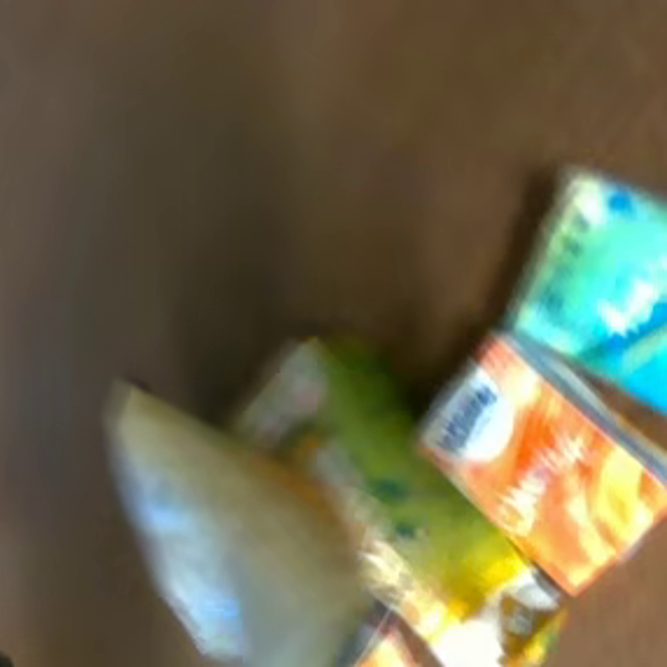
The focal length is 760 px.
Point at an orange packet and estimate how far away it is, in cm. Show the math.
Location: (556, 467)
Opposite edges: (452, 383), (638, 539)
Size in pixels = √((638 − 452)² + (539 − 383)²) = 243 px
Actual size ≈ 7.6 cm
Depth = focal length × actual size ÷ size in pixels = 760 × 7.6 ÷ 243 = 23.8 cm
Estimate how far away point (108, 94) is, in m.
0.339
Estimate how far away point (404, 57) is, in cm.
26.6
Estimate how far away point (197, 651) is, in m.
0.390
